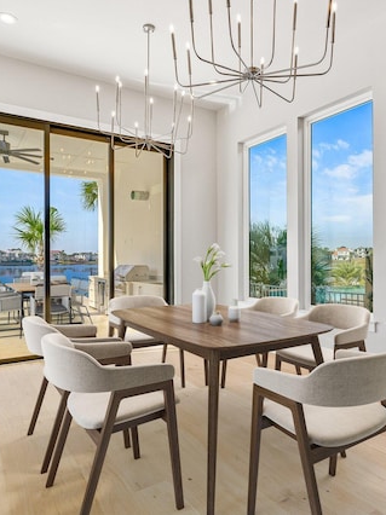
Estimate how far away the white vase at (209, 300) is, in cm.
245.1
